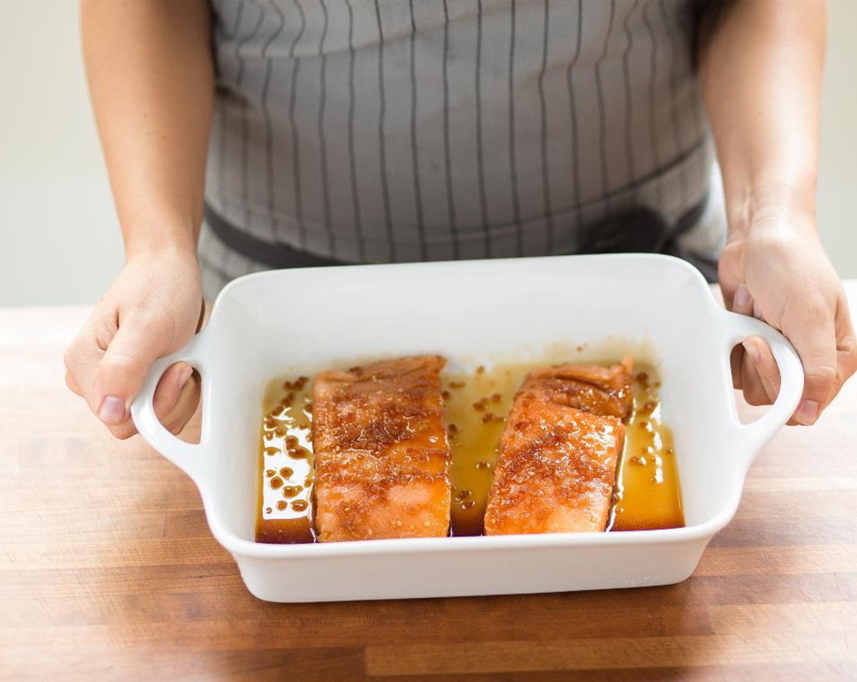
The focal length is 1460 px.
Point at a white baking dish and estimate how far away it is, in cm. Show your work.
Location: (465, 337)
Opposite edges: (136, 425), (800, 394)
Apparent size = √((800 − 136)² + (425 − 394)²) = 665 px
Actual size ≈ 33.8 cm
Depth = focal length × actual size / apparent size = 1460 × 33.8 / 665 = 74.2 cm
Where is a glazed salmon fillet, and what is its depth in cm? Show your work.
Location: (381, 451)
Opposite edges: (376, 539), (384, 362)
Apparent size = √((384 − 376)² + (539 − 362)²) = 177 px
Actual size ≈ 8.9 cm
Depth = focal length × actual size / apparent size = 1460 × 8.9 / 177 = 73.4 cm
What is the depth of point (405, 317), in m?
0.79
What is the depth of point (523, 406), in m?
0.76
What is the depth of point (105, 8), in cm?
79.4
